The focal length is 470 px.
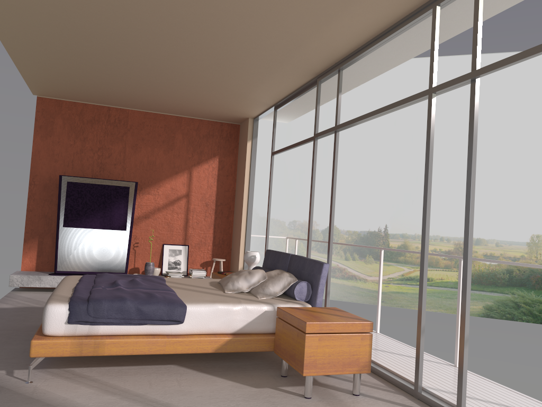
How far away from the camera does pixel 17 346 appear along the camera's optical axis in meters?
4.29

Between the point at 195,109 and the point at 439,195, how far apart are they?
17.9 m

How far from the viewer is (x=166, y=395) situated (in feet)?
11.0

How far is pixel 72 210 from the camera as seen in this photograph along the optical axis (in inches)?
295

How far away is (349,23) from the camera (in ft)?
14.2

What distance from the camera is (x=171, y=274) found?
7922 millimetres

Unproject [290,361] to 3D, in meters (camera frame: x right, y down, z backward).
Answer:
(0.15, 1.22, -3.63)

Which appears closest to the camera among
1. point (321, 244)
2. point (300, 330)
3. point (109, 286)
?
point (300, 330)

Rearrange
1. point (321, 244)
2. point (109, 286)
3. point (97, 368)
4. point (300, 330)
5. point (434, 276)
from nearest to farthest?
point (300, 330)
point (97, 368)
point (109, 286)
point (434, 276)
point (321, 244)

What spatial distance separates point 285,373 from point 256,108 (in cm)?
479

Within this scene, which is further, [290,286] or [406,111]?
[406,111]

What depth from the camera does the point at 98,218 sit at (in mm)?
7624

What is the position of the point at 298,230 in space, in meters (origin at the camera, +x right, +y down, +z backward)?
(1.48, 1.45, -25.54)

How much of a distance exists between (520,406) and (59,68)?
6313 mm

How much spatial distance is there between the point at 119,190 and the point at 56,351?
181 inches

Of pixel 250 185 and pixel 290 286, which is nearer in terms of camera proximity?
pixel 290 286

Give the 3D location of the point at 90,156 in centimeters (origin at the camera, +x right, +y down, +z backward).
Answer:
(-309, -81, -801)

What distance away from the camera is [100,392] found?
3310 mm

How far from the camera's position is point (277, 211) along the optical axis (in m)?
26.0

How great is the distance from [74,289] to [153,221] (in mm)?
4163

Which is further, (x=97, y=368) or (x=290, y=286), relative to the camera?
(x=290, y=286)

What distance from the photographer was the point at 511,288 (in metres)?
21.8

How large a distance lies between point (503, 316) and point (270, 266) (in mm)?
19965
